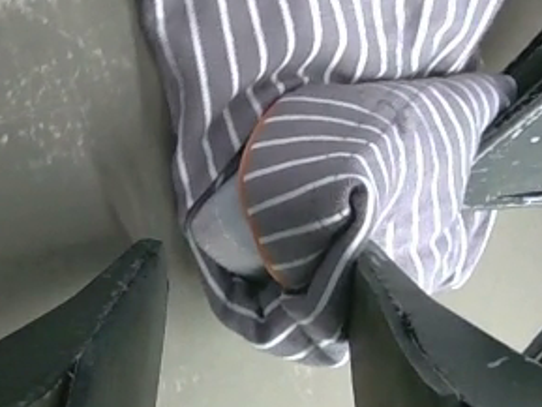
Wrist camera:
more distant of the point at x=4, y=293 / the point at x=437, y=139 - the point at x=437, y=139
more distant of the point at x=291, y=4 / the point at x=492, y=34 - the point at x=492, y=34
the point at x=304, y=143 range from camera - 13.9 cm
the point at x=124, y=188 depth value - 14.9 cm
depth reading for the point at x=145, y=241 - 14.3 cm
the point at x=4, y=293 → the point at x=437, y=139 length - 9.4 cm
